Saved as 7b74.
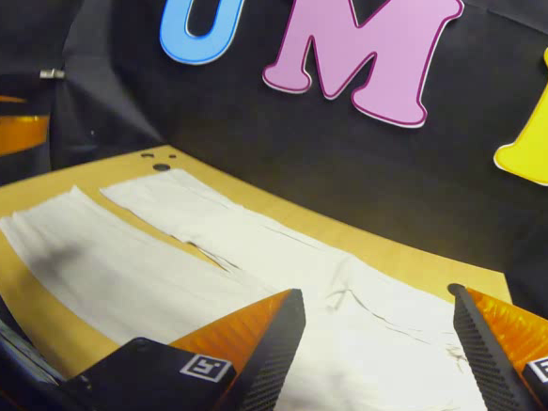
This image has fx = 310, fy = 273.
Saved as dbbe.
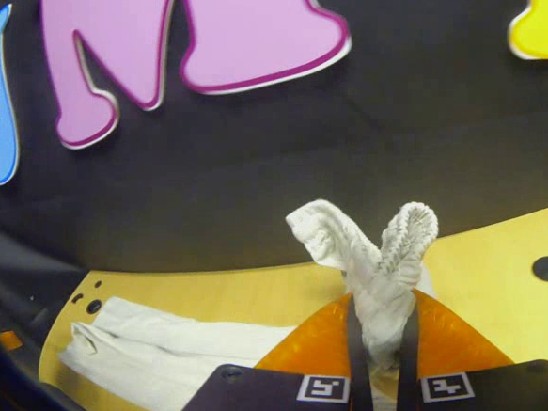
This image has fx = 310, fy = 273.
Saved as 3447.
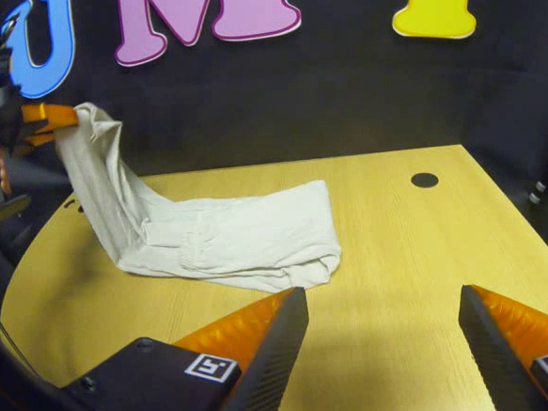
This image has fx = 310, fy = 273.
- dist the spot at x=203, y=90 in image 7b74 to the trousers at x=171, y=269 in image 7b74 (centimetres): 49.2
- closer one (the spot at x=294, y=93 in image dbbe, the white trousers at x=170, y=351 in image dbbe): spot at x=294, y=93 in image dbbe
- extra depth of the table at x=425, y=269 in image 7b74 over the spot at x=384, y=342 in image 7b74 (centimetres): 19.8
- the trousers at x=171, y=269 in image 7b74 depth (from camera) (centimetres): 51.3
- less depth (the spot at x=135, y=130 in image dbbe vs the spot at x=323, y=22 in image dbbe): spot at x=323, y=22 in image dbbe
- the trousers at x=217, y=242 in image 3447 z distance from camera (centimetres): 51.6
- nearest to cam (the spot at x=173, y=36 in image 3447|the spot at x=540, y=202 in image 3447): spot at x=173, y=36 in image 3447
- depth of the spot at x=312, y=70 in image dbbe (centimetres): 24.2
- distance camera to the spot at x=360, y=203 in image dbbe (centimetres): 36.4
